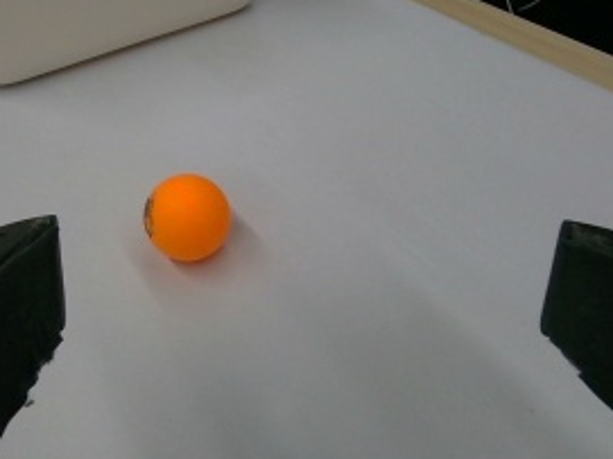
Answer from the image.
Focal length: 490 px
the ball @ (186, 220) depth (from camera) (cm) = 21.1
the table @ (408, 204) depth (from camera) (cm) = 25.8
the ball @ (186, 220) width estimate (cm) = 4.1
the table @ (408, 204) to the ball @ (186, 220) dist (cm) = 12.0
